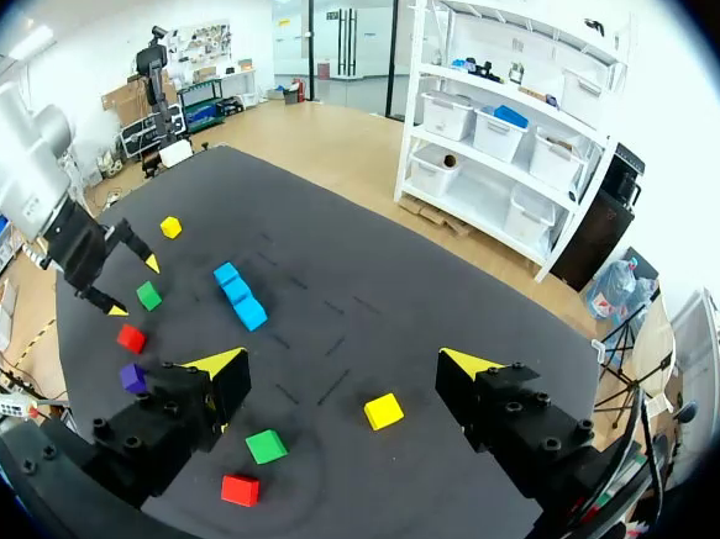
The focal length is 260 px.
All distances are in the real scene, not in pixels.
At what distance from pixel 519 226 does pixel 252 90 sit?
4.635 m

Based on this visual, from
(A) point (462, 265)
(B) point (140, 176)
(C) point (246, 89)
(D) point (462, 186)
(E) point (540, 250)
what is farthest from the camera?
(C) point (246, 89)

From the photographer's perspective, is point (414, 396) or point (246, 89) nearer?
point (414, 396)

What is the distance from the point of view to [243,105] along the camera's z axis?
3.543m

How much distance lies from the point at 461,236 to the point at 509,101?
3.180 ft

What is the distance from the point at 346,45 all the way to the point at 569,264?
362.3 cm

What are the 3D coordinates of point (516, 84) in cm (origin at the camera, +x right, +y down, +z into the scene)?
(81.7, -93.8, 90.2)

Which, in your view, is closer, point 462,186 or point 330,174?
point 462,186

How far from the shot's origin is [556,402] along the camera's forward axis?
259 millimetres

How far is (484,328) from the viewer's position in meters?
0.344

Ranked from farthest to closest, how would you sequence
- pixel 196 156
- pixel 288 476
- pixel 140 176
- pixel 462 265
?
pixel 140 176
pixel 196 156
pixel 462 265
pixel 288 476

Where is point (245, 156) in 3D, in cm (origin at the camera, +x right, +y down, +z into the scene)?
(-33.9, -33.6, 66.8)

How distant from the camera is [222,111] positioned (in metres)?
3.220

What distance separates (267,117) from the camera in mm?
3075

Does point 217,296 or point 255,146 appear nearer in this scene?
point 217,296

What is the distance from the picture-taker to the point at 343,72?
9.548 feet

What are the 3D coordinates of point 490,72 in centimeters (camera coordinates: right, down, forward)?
(76.1, -111.7, 102.9)

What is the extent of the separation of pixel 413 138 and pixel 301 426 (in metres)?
1.615

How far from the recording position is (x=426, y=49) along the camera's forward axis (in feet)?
4.290

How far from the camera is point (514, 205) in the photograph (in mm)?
1262

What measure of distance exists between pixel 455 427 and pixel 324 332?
0.678ft

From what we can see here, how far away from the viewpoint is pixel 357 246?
1.446ft

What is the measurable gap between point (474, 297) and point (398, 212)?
54.97 inches
